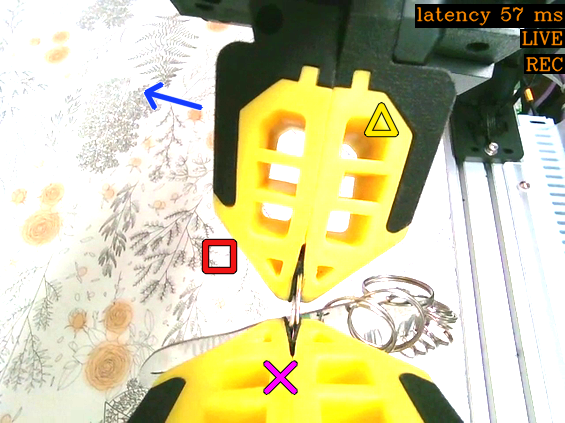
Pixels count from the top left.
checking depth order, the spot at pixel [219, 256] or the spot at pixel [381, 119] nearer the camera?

The spot at pixel [381, 119], it seems.

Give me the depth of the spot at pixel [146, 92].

Approximately 45.2 cm.

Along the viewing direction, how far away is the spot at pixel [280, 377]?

Depth: 6.4 cm.

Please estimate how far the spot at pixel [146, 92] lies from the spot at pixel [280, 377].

Roughly 46.9 cm.

